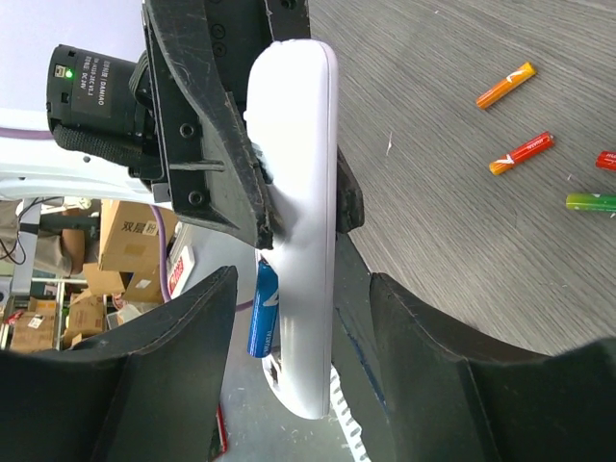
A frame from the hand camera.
### Give me the range from the camera to the orange battery at (525, 71). [cm] No need to be exact.
approximately 26 cm

### Can you tell how far the blue battery at (266, 294) is from the camera, in cm? No need to be exact.
approximately 15 cm

### side-to-side offset of the orange battery at (525, 71) from fingertips
[cm] No need to be exact.
right by 15 cm

